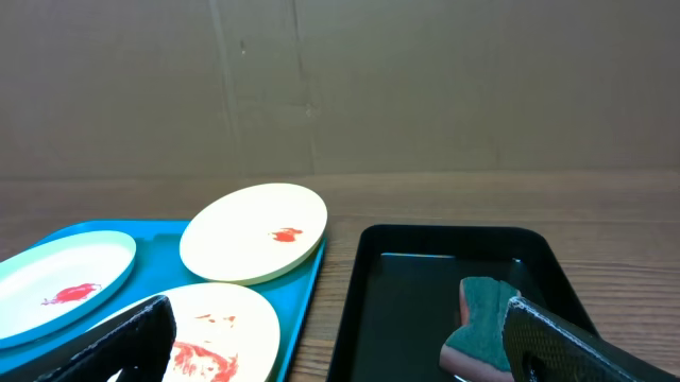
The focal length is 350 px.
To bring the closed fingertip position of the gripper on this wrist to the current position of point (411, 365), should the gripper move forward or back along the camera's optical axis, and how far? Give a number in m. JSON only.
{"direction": "forward", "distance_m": 0.177}

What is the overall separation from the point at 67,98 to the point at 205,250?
1.691 feet

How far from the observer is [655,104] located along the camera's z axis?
50.4cm

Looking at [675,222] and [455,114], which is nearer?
[675,222]

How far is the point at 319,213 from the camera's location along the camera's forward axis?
0.450m

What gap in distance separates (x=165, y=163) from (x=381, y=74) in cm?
46.8

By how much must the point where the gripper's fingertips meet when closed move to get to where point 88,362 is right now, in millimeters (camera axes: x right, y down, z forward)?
(-45, -3, -32)

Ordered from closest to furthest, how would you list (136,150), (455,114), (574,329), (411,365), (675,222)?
(574,329), (411,365), (675,222), (455,114), (136,150)

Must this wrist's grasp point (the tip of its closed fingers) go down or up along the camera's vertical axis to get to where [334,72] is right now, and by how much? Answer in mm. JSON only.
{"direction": "up", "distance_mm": 228}

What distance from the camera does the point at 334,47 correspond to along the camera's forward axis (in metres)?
0.552

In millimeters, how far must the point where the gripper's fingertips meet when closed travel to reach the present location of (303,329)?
250

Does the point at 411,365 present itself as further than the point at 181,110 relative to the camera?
No

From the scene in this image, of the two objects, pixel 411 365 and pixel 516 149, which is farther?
pixel 516 149

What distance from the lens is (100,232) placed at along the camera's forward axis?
47.8cm

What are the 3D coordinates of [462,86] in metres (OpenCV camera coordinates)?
(0.198, -0.163, 0.542)

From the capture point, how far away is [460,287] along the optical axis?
0.322 meters

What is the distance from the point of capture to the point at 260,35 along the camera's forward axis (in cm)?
56.4

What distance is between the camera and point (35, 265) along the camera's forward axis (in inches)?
17.30

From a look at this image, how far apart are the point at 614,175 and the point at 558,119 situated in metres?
0.124

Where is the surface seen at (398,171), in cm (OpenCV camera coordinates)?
(11.1, -3.3, 62.0)

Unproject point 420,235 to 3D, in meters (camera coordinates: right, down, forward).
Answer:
(0.091, 0.050, 0.379)

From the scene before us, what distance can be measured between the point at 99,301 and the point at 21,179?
65.4cm

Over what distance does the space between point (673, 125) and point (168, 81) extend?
0.825m

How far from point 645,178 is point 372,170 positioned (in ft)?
1.366

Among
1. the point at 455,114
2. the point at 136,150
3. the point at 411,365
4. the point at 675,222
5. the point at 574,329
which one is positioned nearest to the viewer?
the point at 574,329

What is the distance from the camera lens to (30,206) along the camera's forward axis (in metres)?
0.662

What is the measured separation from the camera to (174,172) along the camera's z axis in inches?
27.85
